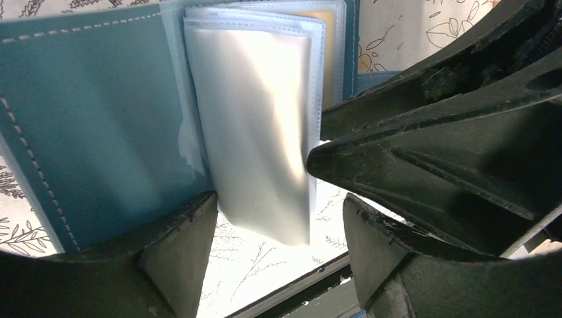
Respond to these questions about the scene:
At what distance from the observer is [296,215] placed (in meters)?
0.138

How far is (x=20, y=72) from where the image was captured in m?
0.079

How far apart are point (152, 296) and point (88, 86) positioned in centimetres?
6.7

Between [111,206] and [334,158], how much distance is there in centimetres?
8.6

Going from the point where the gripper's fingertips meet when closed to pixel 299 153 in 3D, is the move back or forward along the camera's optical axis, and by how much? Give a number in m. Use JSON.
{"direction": "back", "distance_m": 0.030}

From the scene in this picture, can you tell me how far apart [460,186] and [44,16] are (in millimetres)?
158

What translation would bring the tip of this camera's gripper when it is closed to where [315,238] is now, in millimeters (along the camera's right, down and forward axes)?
(26, 36, 55)

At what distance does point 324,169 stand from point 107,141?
0.081m

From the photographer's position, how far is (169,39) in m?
0.104

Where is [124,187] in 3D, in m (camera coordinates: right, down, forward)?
(-0.059, 0.010, 0.106)

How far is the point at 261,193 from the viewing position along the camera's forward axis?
0.136m

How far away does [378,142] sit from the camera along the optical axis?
0.105 meters

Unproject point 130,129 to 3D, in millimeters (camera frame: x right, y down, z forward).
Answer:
(-55, -12, 102)

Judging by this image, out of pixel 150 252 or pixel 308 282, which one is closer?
pixel 150 252

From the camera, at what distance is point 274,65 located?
10.0 cm

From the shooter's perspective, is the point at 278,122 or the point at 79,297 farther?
the point at 278,122

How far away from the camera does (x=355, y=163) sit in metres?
0.112

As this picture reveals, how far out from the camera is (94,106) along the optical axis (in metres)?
0.092

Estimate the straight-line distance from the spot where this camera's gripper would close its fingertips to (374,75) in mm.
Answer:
88

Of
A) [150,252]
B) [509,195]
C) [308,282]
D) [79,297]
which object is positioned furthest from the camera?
[308,282]

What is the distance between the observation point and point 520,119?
0.088 m

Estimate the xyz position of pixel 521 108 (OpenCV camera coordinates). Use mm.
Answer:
(73, -16, 86)

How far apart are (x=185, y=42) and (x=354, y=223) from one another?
0.100 meters

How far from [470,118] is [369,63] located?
0.260ft

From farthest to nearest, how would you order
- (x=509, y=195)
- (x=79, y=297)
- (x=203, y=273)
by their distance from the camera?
(x=203, y=273)
(x=509, y=195)
(x=79, y=297)

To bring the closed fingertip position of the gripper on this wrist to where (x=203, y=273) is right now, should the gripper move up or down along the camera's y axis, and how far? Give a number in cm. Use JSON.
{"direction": "down", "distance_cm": 2.9}

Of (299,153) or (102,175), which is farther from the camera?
(299,153)
